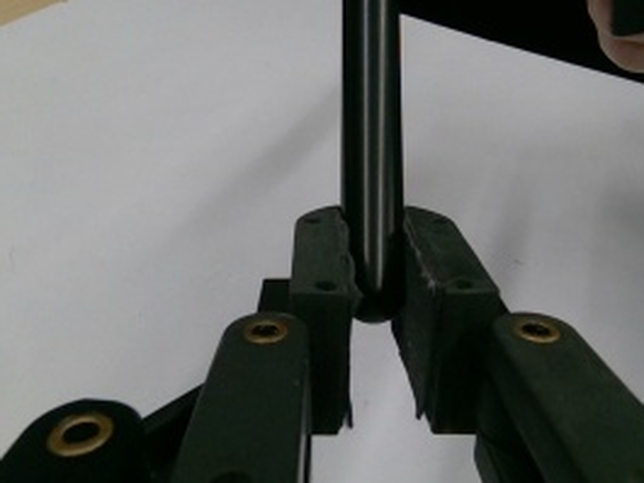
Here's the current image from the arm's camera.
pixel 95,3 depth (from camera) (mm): 421
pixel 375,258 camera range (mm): 109
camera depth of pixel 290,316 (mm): 79
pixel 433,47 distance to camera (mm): 450
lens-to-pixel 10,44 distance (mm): 357
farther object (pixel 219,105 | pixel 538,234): pixel 219,105
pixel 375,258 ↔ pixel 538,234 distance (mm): 207
